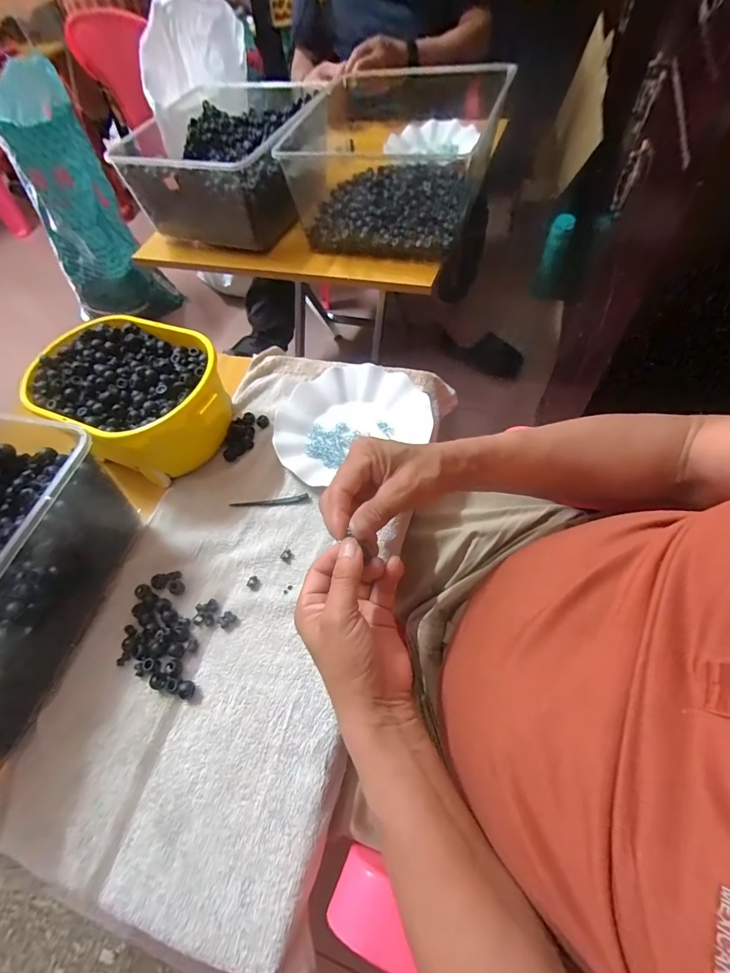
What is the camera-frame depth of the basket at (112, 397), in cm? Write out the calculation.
Edges: (31, 362), (221, 446)
Real size parallel to the image plane ≈ 24.7 cm
Size in pixels = √((221 - 31)² + (446 - 362)²) = 208 px
Focal length ≈ 410 px
Distance from the camera = focal length × real size / size in pixels = 410 × 24.7 / 208 = 48.7 cm
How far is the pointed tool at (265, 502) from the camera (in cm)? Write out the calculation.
Edges: (230, 507), (310, 497)
Real size parallel to the image plane ≈ 9.1 cm
Size in pixels = √((310 - 230)² + (507 - 497)²) = 81 px
Distance from the camera = focal length × real size / size in pixels = 410 × 9.1 / 81 = 46.1 cm
